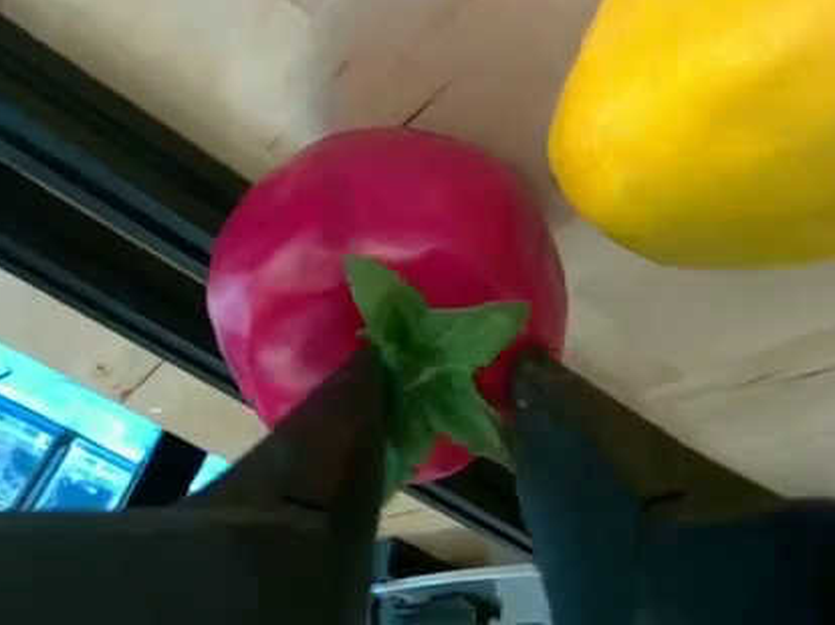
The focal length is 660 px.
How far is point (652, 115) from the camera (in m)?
0.078
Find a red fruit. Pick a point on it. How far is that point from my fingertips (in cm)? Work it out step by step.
Where the fingertips would meet: at (452, 382), depth ≈ 11.0 cm
Red fruit: at (394, 194), depth ≈ 10.9 cm
Forward = object depth − fingertip depth = 10.9 − 11.0 = -0.1 cm
Right of the fingertips ≈ -1.0 cm
Down from the fingertips ≈ -3.1 cm
Total distance = √(forward² + right² + down²) = √((-0.1)² + (-1.0)² + (-3.1)²) = 3.3 cm
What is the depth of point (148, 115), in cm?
15.9
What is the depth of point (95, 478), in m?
2.864
